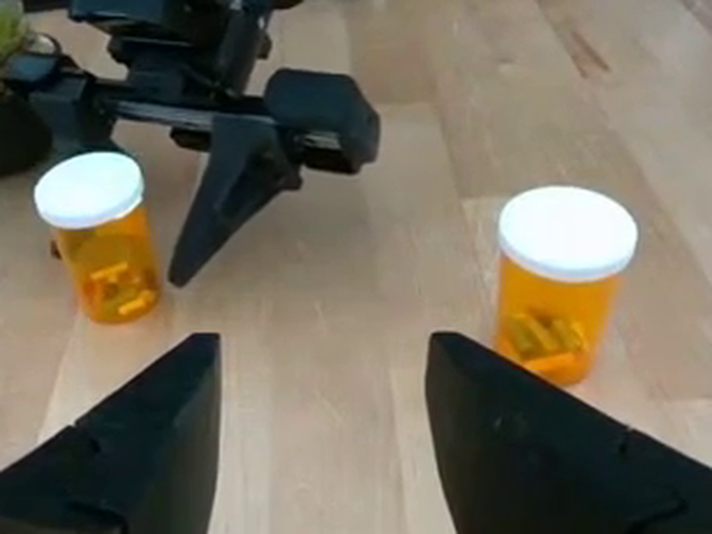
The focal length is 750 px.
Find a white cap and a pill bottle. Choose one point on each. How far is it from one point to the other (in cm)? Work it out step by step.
White cap: pixel (569, 232), depth ≈ 25.6 cm
Pill bottle: pixel (91, 188), depth ≈ 31.1 cm
Difference across the image ≈ 17.6 cm
Depth difference = 31.1 − 25.6 = 5.5 cm
Total distance = √(difference across the image² + depth difference²) = √(17.6² + 5.5²) = 18.4 cm
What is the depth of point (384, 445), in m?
0.274
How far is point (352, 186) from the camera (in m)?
0.399
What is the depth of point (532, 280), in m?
0.257
